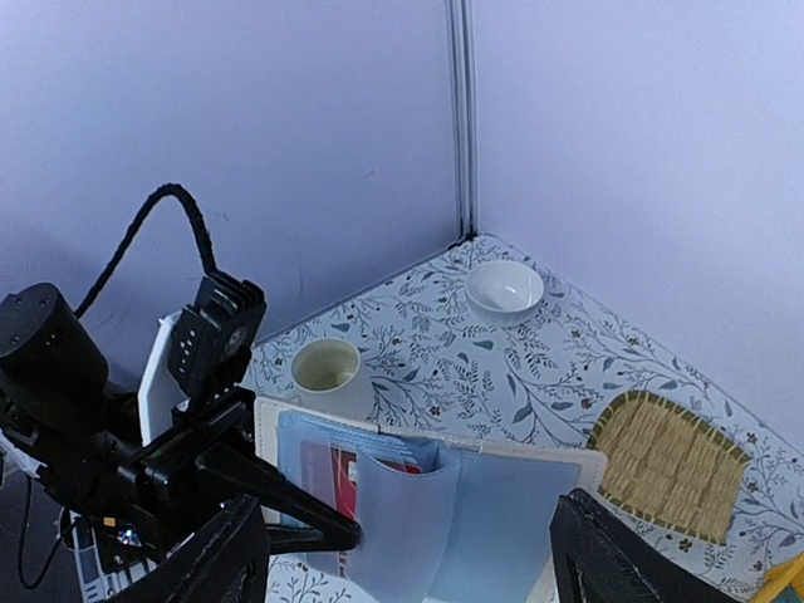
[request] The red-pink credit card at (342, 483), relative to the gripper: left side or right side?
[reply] Left
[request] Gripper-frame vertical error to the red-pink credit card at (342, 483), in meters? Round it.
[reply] Down 0.06 meters
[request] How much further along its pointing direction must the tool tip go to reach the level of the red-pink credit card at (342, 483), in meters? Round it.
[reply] About 0.06 meters
